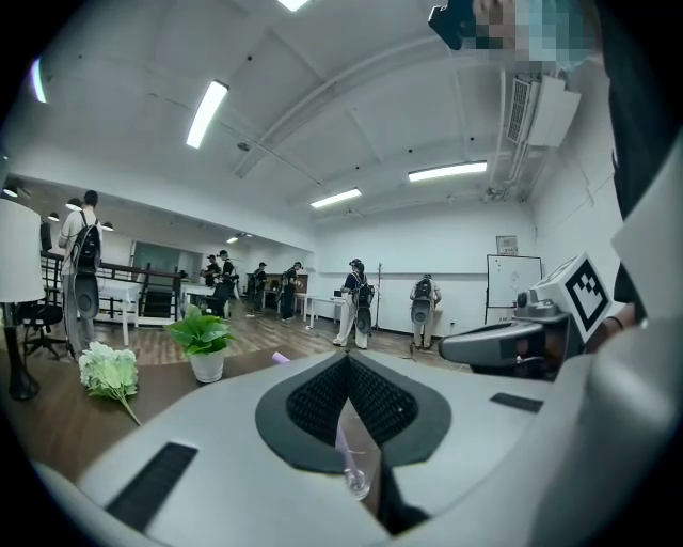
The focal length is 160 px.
Query: Under 1 m from the camera, pixel (450, 222)? Yes or no?
Result: no
Query: Under 1.6 m from the camera, pixel (296, 162)? Yes or no?
Result: no
Query: Under 1 m from the camera, pixel (490, 268)? Yes or no?
Result: no
